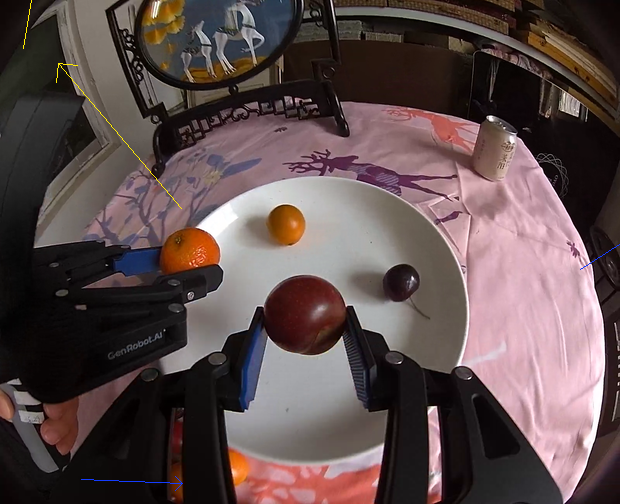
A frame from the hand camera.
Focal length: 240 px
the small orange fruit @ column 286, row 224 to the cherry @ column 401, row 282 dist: 108 mm
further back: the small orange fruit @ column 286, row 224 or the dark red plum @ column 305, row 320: the small orange fruit
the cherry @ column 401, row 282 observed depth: 169 mm
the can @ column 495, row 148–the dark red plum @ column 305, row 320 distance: 344 mm
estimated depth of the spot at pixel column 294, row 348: 100 mm
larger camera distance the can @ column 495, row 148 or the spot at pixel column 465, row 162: the spot at pixel column 465, row 162
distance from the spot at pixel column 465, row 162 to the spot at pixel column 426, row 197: 143 mm
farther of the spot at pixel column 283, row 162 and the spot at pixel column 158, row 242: the spot at pixel column 283, row 162
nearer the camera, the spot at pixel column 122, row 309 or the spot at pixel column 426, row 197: the spot at pixel column 122, row 309
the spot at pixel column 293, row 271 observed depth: 214 mm
